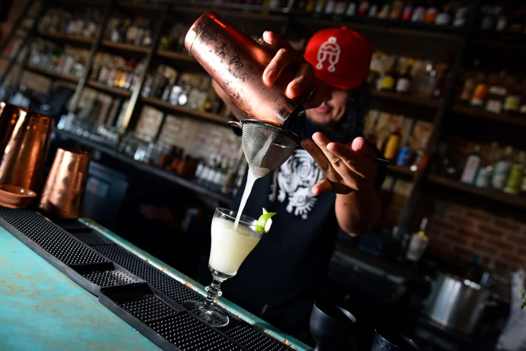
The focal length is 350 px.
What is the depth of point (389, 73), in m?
2.855
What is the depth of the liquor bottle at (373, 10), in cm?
300.4
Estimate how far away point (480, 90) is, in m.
2.582
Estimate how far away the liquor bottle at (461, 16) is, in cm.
266.0
